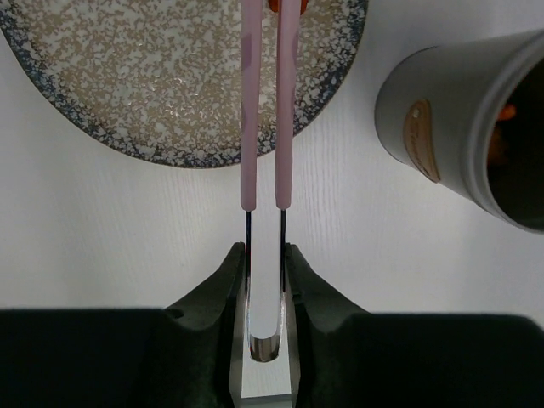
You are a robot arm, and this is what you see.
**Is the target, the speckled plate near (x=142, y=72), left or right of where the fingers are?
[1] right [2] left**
2

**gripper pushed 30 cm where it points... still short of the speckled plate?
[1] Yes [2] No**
2

